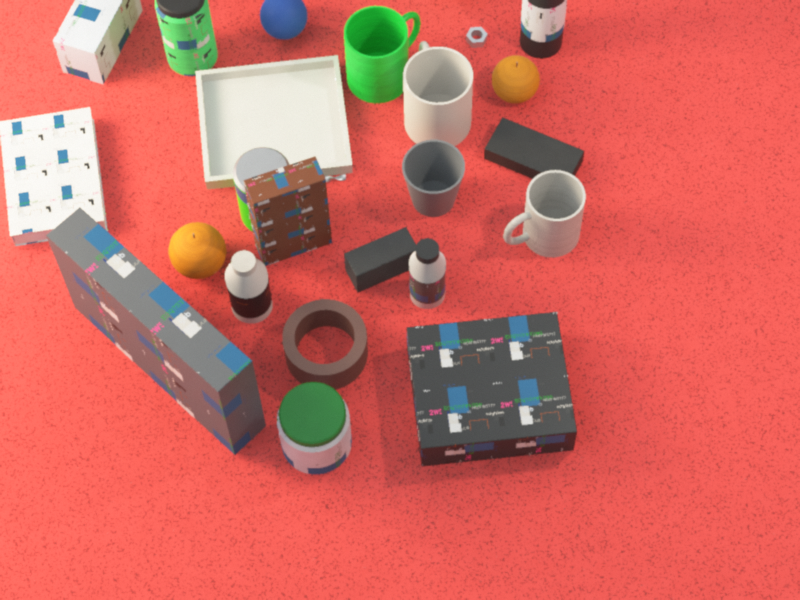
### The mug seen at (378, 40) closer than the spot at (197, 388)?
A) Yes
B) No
B)

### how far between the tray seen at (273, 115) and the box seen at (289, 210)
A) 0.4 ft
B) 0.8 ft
B)

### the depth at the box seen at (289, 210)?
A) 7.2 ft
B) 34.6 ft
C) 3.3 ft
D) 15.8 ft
A)

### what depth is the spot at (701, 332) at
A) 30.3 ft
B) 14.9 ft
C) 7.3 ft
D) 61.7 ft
C)

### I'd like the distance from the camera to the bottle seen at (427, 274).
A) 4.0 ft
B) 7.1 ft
B)

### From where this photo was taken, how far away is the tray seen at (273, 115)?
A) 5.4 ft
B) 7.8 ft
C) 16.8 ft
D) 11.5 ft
B)

